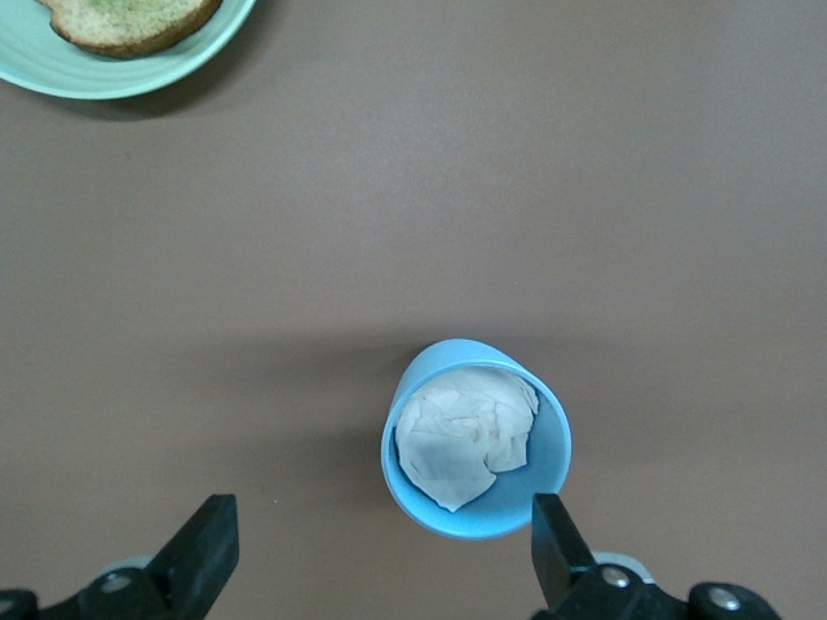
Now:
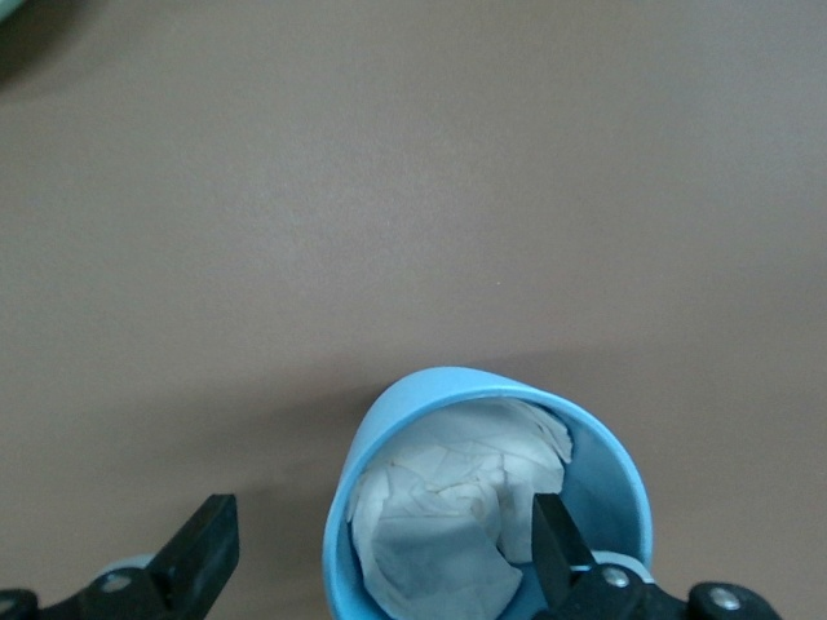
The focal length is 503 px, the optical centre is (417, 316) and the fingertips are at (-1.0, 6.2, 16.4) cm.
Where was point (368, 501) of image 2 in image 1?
[406, 418]
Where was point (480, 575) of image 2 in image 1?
[469, 474]
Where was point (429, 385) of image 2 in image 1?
[454, 352]
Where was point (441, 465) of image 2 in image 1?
[455, 403]
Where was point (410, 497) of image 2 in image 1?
[432, 421]
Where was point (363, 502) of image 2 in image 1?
[403, 417]
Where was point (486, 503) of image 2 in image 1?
[481, 432]
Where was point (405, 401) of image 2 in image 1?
[436, 360]
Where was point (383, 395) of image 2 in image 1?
[421, 353]
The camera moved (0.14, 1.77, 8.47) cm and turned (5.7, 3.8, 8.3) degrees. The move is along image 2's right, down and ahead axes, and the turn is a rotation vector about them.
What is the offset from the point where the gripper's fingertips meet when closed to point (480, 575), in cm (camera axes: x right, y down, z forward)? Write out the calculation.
Same point in image 1: (469, 474)
Lens distortion: small
Corrected for the turn = (469, 474) rotated by (-5.7, -3.8, -8.3) degrees = (463, 522)
Shift in y = 522 - 575 = -53 px
Pixels from centre = 522 - 316 = 206 px
Depth = (focal length * move down - pixels from centre * move ahead) / shift = (503 * 1.77 - 206 * 8.47) / (-53) = (890.31 - 1744.82) / (-53) = -854.51 / (-53) = 16.1 cm
Right of the camera = (x - centre x) * depth / focal length = (480 - 417) * 16.1 / 503 = 2.0 cm
Down from the camera = (y - centre y) * depth / focal length = (575 - 316) * 16.1 / 503 = 8.3 cm
From the fingertips = (right, down, depth) - fingertips = (2.0, 8.3, 16.1) - (-1.0, 6.2, 16.4) = (3.0, 2.1, -0.3) cm
Between the fingers? no
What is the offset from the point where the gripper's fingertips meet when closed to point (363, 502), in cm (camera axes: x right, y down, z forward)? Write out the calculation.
Same point in image 1: (403, 417)
Lens distortion: small, but the point shifts too little to triangulate reliably
Depth by eye: about 15.6 cm
Right of the camera = (x - centre x) * depth / focal length = (363 - 417) * 15.6 / 503 = -1.7 cm
Down from the camera = (y - centre y) * depth / focal length = (502 - 316) * 15.6 / 503 = 5.8 cm
From the fingertips = (right, down, depth) - fingertips = (-1.7, 5.8, 15.6) - (-1.0, 6.2, 16.4) = (-0.7, -0.4, -0.8) cm
Between the fingers? yes
